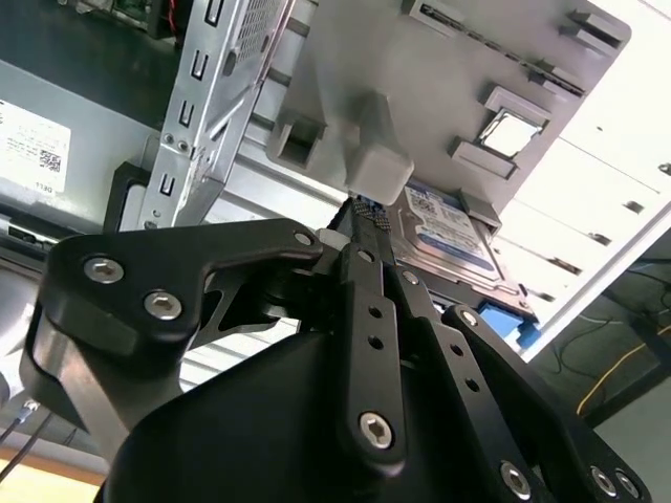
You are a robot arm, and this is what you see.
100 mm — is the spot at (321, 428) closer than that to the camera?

yes

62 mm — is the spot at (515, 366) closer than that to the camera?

no

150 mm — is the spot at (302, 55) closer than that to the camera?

no

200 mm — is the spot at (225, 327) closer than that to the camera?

yes

